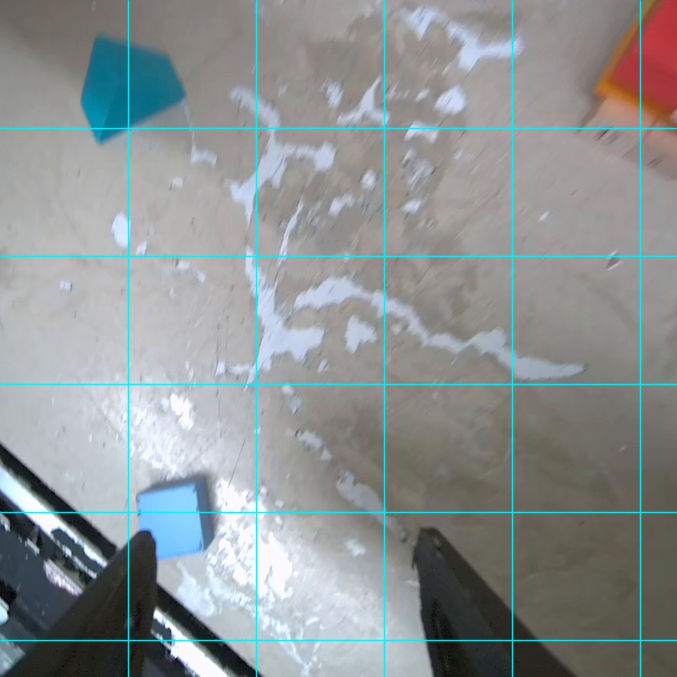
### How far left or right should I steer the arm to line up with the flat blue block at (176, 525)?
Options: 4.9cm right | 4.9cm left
4.9cm left

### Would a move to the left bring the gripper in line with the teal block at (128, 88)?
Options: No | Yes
Yes

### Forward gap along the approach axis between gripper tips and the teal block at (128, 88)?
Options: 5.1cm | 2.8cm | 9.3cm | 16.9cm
16.9cm

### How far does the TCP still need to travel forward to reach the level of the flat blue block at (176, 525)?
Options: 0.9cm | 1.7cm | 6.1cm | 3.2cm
6.1cm

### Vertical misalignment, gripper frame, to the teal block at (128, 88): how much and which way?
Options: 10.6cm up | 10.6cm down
10.6cm up

